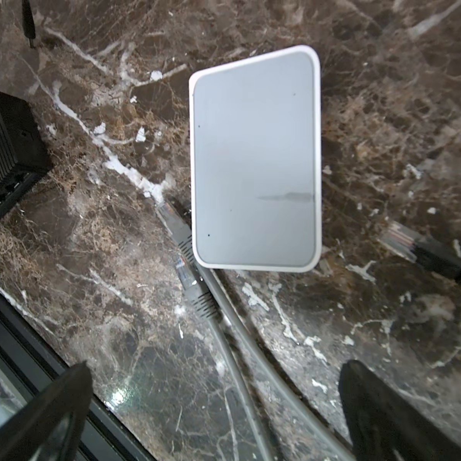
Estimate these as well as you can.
Reading the photo as a north-up map, which of the grey Ethernet plug or the flat white plastic switch would you reach first when walking in from its southern edge? Answer: the grey Ethernet plug
If a horizontal line sweeps down the photo from its top edge, which would it touch first, the flat white plastic switch or the grey Ethernet plug? Answer: the flat white plastic switch
